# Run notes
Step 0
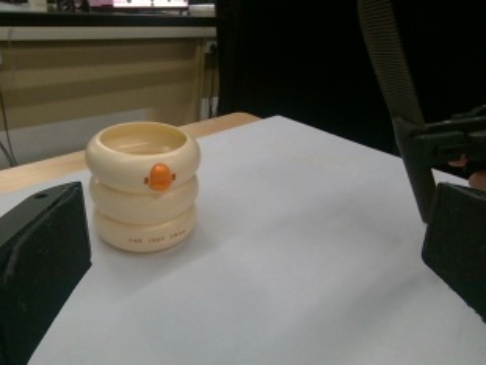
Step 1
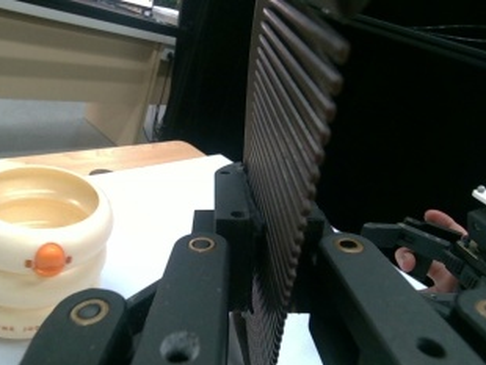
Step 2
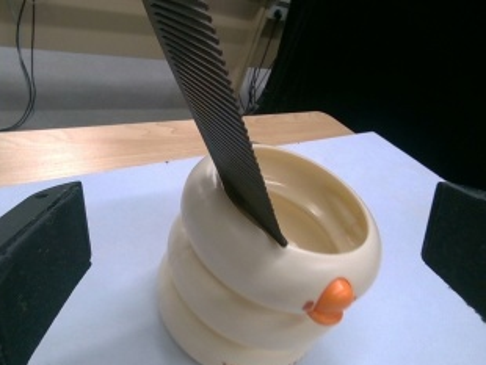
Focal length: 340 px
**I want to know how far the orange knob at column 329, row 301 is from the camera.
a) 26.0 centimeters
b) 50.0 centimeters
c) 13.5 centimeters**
c) 13.5 centimeters

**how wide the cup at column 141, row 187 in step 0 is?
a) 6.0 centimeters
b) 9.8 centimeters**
b) 9.8 centimeters

